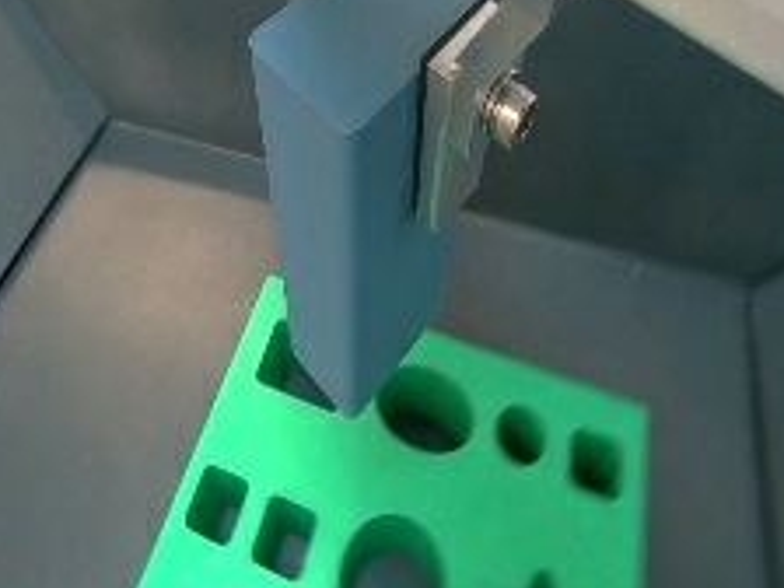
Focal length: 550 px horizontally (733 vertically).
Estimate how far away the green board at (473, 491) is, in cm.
28.4
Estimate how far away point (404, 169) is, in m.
0.132
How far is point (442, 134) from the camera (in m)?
0.121
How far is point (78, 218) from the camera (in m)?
0.443
